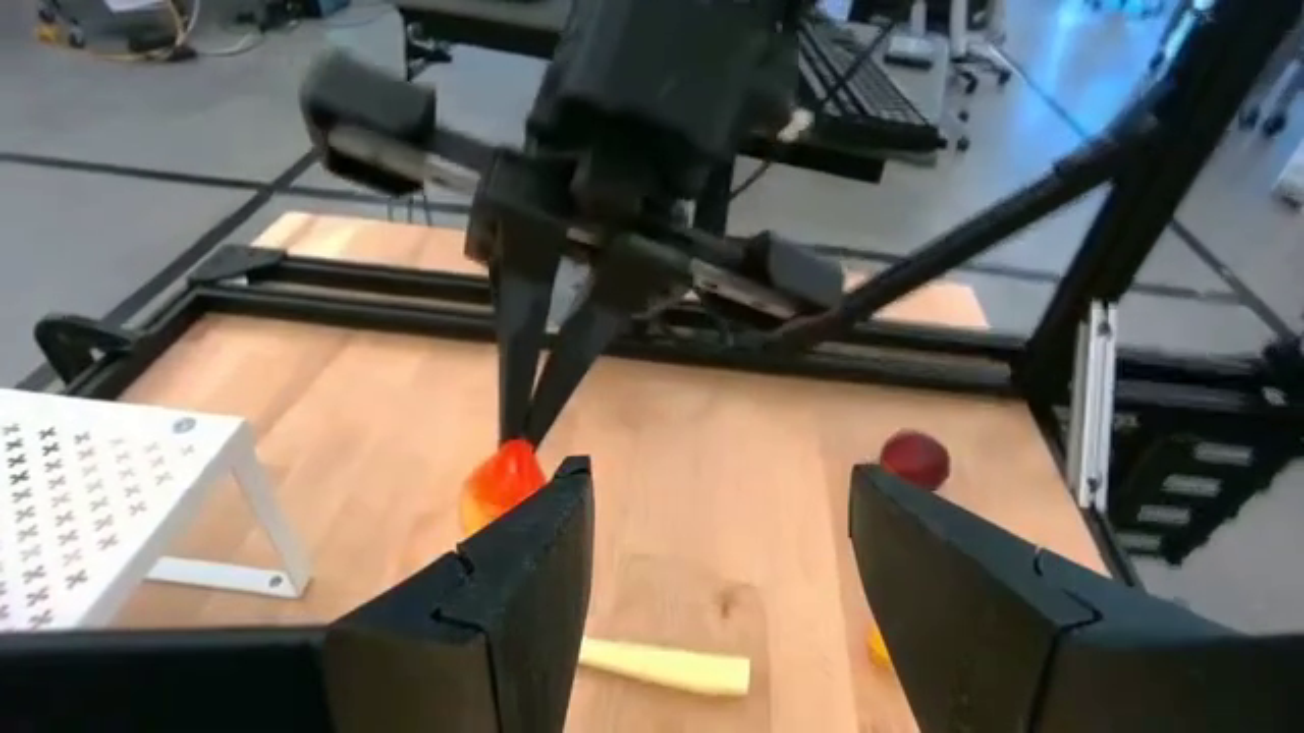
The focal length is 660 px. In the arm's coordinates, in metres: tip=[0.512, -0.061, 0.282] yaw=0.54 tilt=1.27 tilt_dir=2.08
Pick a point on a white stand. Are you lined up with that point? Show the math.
White stand: pixel (113, 479)
Spot straight below the gripper: below the picture
Error right in the picture ≈ -0.228 m
Error up in the picture ≈ 0.116 m
Picture right, in the arm's axes = (cos(yaw), sin(yaw)) = (cos(0.54), sin(0.54)) = (0.858, 0.514)
Picture up, in the arm's axes = (-sin(yaw), cos(yaw)) = (-0.514, 0.858)
Move = error right × picture right + error up × picture up = -0.228 × (0.858, 0.514) + 0.116 × (-0.514, 0.858) = (-0.255, -0.018) m
New position = tip + move = (0.512, -0.061) + (-0.255, -0.018) = (0.257, -0.079) m
Distance to move = √((-0.255)² + (-0.018)²) = 0.256 m
Lined up (within 0.02 m)? 0.256 ≥ 0.02, so no
